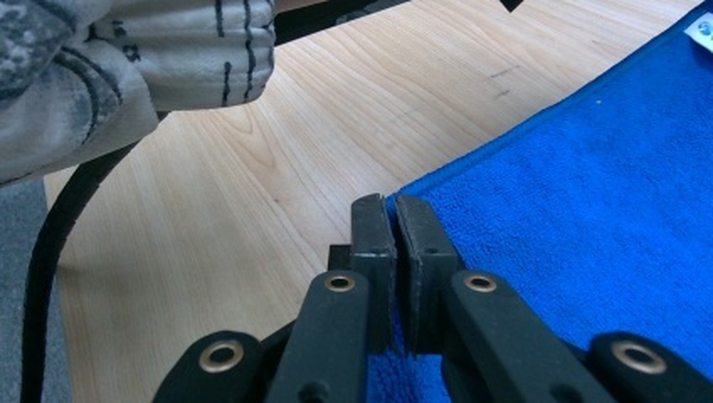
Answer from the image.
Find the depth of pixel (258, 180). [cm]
Around 23 centimeters.

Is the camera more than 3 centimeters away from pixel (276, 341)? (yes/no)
Yes.

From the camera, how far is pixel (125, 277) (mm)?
Around 187 millimeters.

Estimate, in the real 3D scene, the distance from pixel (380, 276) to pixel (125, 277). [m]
Around 0.17 meters.

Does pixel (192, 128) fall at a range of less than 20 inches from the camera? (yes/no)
Yes.

